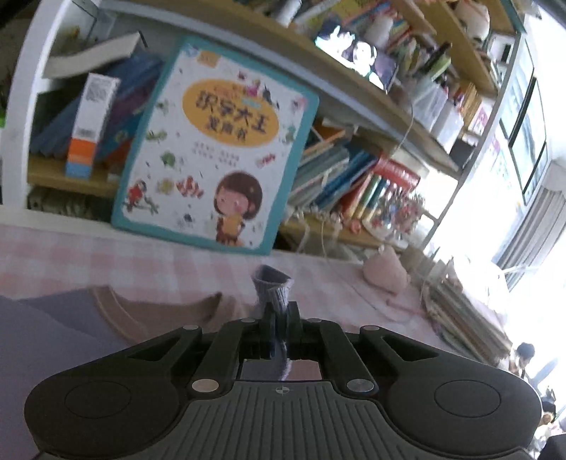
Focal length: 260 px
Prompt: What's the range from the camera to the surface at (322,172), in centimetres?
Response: The depth is 51.9 centimetres.

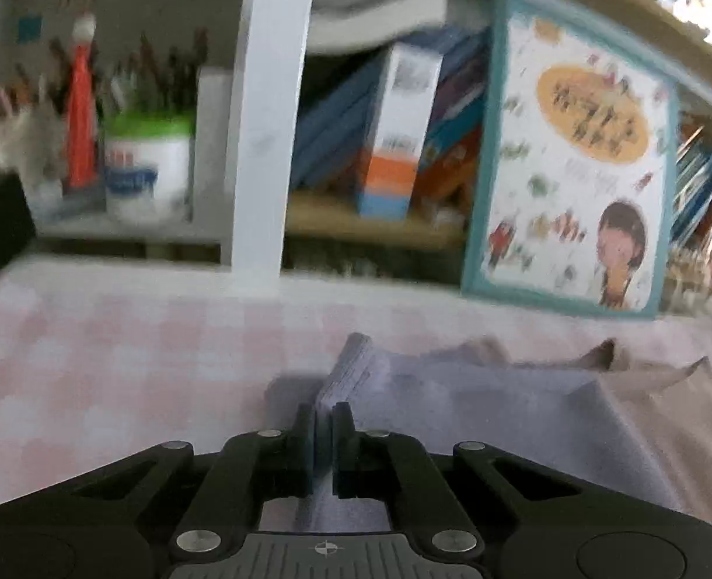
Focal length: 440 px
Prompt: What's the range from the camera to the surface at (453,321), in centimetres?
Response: The depth is 32.2 centimetres.

